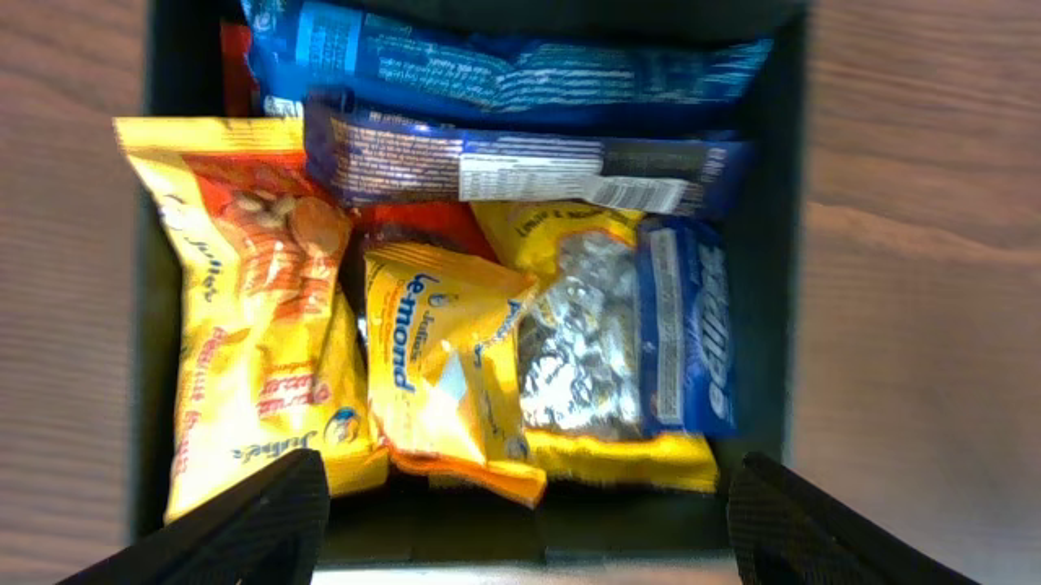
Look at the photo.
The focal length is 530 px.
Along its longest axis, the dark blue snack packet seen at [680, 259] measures 3 inches.
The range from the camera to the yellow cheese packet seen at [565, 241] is 7 inches.
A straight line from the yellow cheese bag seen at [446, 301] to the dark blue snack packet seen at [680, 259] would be 3 inches long.
